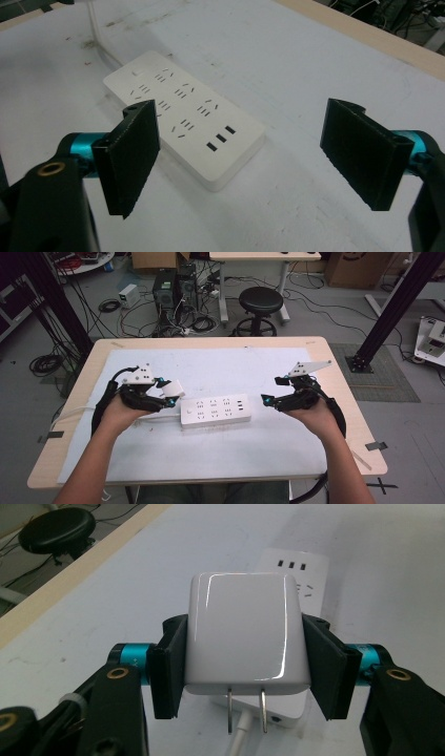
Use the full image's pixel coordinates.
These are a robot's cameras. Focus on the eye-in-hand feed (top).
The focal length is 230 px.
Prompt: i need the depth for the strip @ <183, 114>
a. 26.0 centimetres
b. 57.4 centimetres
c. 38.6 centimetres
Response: a.

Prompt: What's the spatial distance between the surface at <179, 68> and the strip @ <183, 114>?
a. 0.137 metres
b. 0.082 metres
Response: b.

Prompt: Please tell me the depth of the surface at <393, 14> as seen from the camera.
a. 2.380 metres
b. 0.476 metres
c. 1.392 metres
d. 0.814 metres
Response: c.

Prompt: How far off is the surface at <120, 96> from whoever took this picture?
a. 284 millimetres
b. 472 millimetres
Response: a.

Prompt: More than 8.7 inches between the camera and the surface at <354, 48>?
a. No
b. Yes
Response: b.

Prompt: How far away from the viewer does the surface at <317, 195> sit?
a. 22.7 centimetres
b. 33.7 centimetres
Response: a.

